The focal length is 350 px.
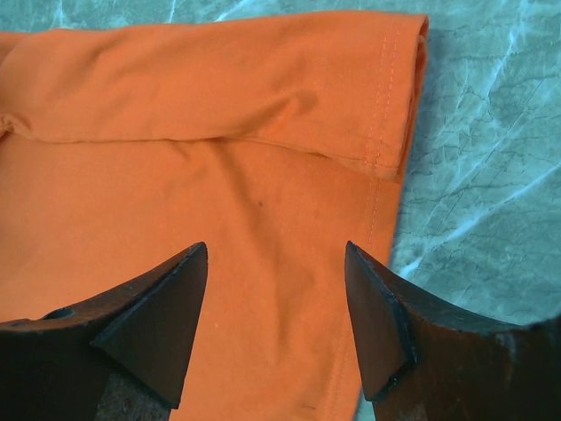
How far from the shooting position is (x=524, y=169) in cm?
17.4

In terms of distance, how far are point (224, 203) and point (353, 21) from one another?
142 millimetres

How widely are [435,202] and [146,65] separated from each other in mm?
230

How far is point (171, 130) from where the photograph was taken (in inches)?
10.33

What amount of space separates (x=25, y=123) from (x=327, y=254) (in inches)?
12.19

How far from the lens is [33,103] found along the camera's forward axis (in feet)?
1.034

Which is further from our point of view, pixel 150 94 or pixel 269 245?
pixel 150 94

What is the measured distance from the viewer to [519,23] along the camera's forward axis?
0.560ft

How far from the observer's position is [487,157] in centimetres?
18.1

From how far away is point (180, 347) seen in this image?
0.113 metres

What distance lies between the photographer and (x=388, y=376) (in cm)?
8.2

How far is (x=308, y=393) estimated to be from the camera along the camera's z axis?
0.763 feet

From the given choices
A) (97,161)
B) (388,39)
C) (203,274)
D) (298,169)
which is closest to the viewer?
(203,274)

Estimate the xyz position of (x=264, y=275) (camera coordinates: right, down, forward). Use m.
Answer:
(-0.011, 0.045, 0.240)

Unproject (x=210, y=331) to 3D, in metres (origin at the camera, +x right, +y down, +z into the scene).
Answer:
(-0.053, 0.091, 0.264)

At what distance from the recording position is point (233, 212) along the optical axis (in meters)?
0.248

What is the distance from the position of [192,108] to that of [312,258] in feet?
0.452

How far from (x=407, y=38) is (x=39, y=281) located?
387 millimetres

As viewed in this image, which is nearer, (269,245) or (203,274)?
(203,274)

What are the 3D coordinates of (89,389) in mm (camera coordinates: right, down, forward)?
(-35, 33, 65)

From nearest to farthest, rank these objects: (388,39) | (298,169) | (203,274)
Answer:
(203,274) < (388,39) < (298,169)

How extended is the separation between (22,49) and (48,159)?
0.315 ft

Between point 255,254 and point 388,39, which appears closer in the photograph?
point 388,39
